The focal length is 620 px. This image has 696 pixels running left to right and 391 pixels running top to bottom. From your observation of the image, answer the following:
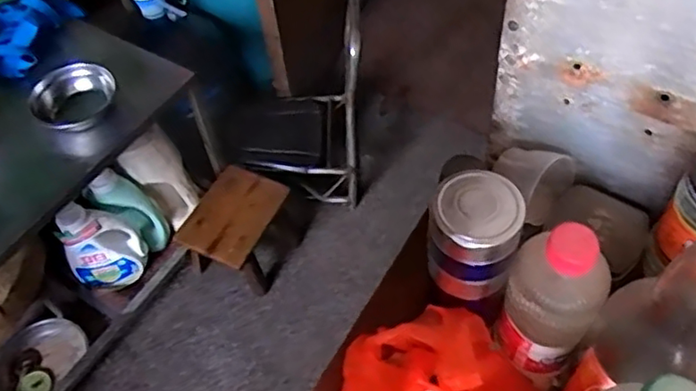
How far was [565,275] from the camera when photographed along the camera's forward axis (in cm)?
41.4

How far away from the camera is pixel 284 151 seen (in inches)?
59.94

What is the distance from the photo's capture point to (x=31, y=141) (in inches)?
43.77

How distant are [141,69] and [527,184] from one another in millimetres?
961

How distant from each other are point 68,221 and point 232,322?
1.387 feet

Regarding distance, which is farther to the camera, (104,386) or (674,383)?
(104,386)

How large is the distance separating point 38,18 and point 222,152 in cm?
47.2

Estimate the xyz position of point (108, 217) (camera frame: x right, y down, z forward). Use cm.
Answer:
(-53.1, 4.8, 139.7)

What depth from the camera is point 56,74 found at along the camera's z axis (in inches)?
45.96

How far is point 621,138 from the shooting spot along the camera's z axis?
0.48 metres

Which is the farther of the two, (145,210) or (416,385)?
(145,210)

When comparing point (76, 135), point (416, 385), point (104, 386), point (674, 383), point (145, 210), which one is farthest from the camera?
point (145, 210)

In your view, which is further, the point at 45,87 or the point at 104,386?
the point at 104,386

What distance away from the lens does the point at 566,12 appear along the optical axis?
0.43 metres

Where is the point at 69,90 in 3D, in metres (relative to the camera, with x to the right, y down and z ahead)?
(-0.534, -0.202, 1.202)

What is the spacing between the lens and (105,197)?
1.39 m

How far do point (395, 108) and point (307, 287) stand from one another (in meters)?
0.63

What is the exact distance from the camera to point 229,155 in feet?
4.91

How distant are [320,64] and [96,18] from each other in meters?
0.68

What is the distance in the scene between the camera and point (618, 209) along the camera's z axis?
1.639 feet

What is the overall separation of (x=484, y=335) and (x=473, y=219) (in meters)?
0.11

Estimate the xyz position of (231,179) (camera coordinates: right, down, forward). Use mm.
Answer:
(-265, -36, 1430)

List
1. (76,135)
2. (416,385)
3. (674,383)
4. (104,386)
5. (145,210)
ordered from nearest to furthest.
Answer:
(674,383) → (416,385) → (76,135) → (104,386) → (145,210)
